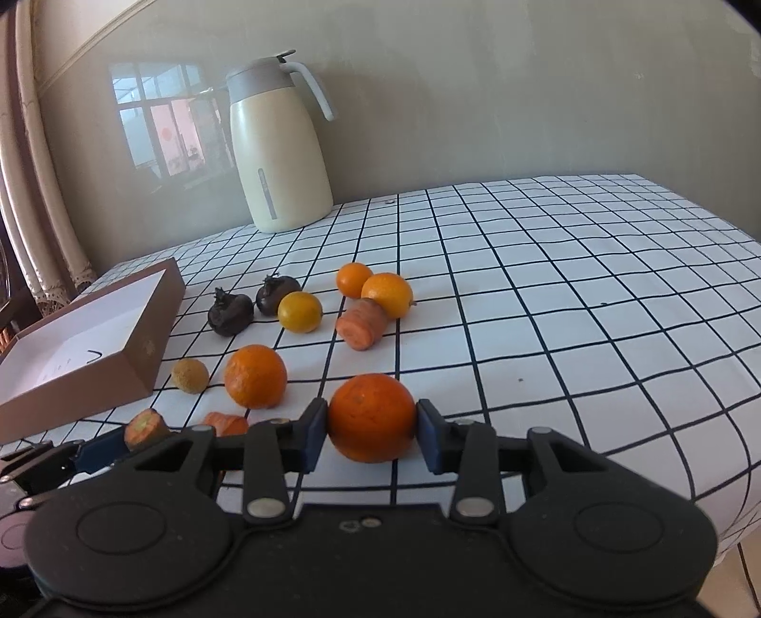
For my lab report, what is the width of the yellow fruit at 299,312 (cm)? Approximately 3.3 cm.
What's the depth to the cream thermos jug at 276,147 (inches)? The depth is 17.2 in.
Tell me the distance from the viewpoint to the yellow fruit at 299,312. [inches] Estimated at 10.0 in.
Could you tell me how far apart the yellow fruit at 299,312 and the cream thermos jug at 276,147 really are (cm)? Estimated: 30.9 cm.
